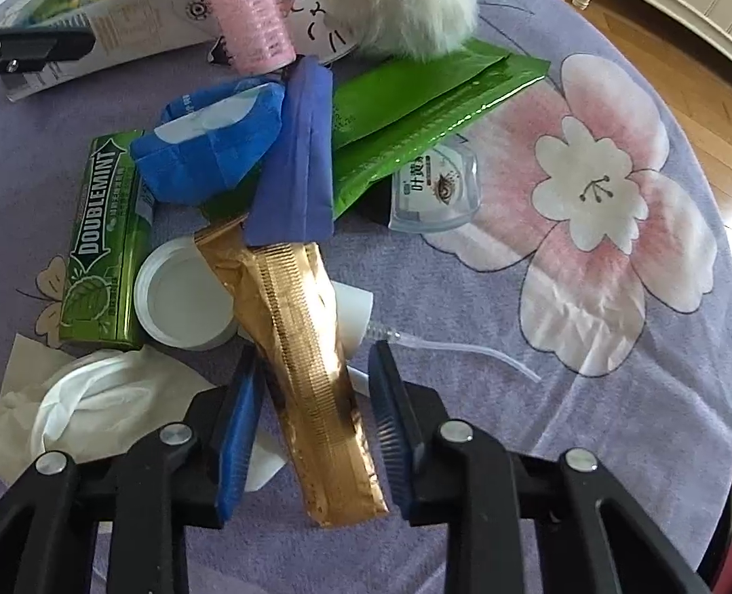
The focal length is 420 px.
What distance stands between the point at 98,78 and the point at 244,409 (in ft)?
0.593

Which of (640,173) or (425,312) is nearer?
(425,312)

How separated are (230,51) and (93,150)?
0.226ft

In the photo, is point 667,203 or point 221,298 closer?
point 221,298

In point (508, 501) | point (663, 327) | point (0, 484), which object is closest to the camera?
point (508, 501)

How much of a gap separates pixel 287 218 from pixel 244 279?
0.77 inches

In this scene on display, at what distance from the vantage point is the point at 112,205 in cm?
12.3

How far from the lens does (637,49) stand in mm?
1008

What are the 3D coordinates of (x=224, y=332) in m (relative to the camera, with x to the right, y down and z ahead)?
(-0.044, 0.012, 0.125)

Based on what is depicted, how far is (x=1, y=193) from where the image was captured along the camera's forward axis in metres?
0.137

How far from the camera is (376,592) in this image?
121mm

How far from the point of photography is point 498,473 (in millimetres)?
70

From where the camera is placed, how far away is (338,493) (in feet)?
0.372

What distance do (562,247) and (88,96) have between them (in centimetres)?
22.8

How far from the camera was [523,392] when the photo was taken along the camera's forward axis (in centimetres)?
14.3

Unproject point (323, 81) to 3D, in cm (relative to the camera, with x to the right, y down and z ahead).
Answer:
(-1.5, -8.1, 14.2)

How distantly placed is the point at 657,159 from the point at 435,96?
0.129 m

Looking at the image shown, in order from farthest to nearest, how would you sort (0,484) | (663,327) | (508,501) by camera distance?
(663,327), (0,484), (508,501)

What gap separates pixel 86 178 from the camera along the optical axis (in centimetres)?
12.6

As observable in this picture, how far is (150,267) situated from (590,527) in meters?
0.138

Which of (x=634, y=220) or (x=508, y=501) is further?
(x=634, y=220)

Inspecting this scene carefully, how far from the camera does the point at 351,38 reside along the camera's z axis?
0.151 meters

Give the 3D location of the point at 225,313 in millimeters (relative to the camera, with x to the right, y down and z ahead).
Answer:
(-43, 6, 125)
